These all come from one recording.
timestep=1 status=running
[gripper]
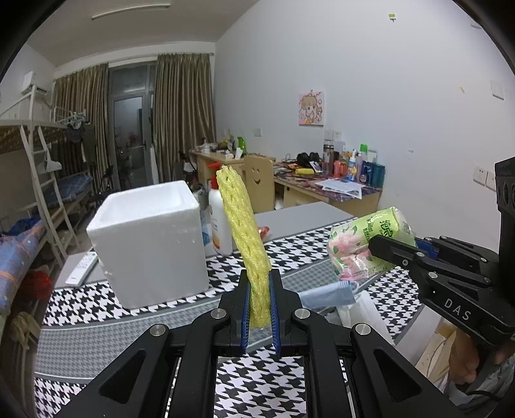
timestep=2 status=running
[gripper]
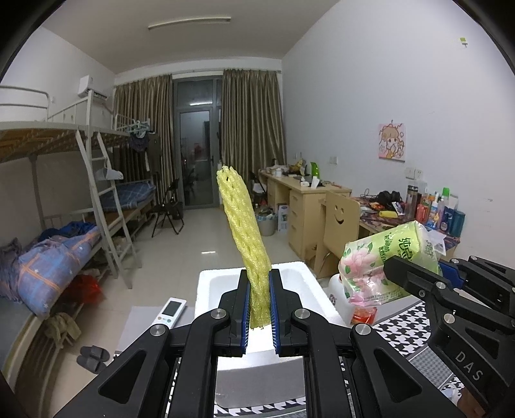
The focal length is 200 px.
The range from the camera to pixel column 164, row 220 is 123.3 inches.
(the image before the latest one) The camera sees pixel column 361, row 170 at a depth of 45.2 inches.
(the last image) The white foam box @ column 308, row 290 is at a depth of 10.6 inches.
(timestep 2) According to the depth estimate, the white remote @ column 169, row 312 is 15.3 inches from the camera.
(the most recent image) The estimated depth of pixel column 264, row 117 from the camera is 132.6 inches.
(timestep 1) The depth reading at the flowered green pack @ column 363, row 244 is 5.9 inches.
